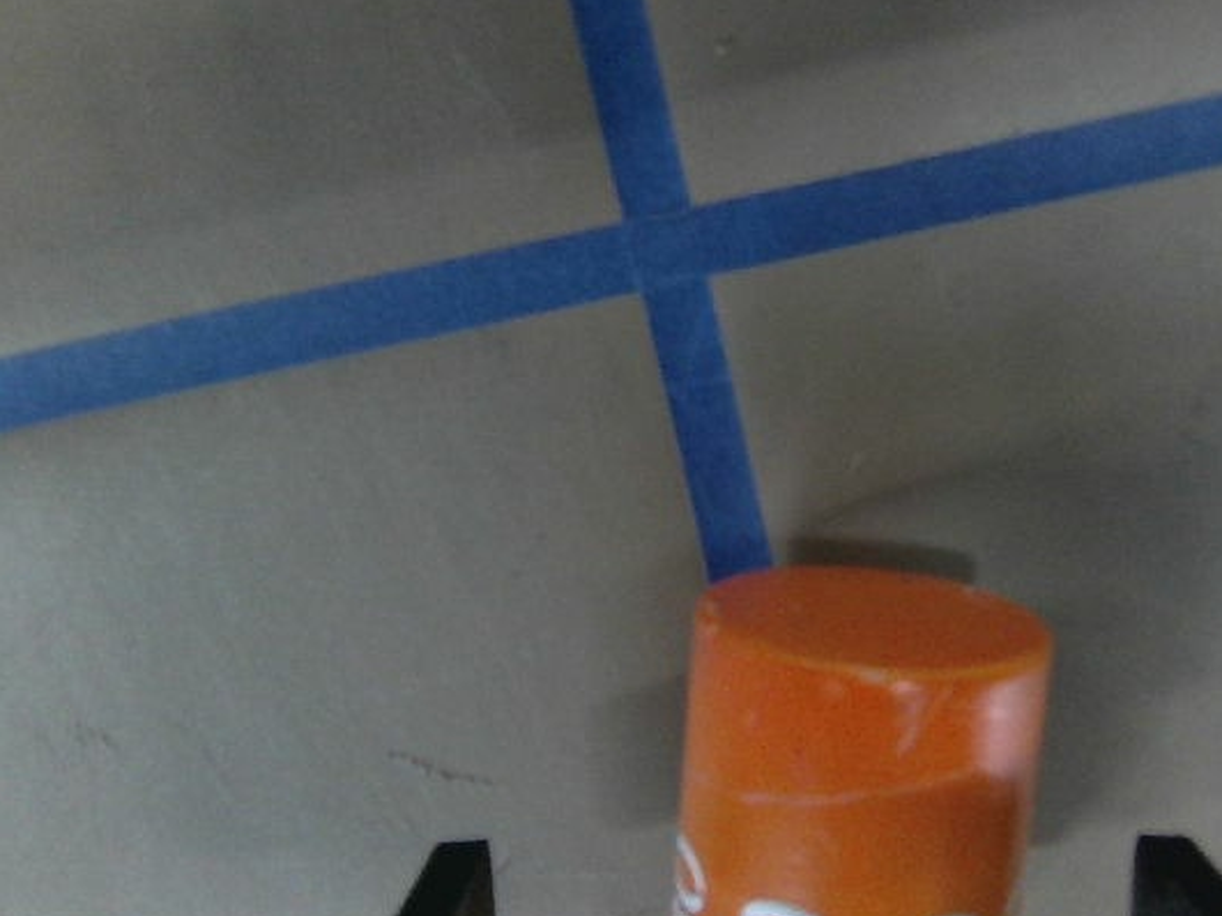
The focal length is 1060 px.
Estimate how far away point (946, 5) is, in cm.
14.9
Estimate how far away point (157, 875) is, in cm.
16.4
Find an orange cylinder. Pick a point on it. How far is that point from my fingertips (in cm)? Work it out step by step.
Where the fingertips would meet: pixel (820, 856), depth ~ 16.0 cm
Orange cylinder: pixel (866, 716), depth ~ 11.9 cm
Ahead = object depth - fingertip depth = 11.9 - 16.0 = -4.1 cm
Right of the fingertips ~ 0.2 cm
Down from the fingertips ~ -3.1 cm
Straight-line distance = sqrt(ahead**2 + right**2 + down**2) = sqrt((-4.1)**2 + 0.2**2 + (-3.1)**2) = 5.1 cm
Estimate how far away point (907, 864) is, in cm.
12.1
